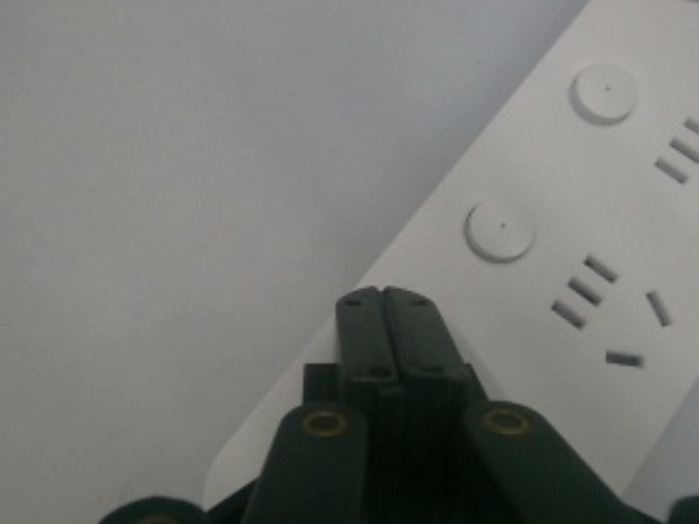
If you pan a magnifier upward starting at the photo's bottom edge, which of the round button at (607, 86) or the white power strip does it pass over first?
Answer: The white power strip
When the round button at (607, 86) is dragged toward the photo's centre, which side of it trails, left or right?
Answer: Right
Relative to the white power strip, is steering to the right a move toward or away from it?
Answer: Toward
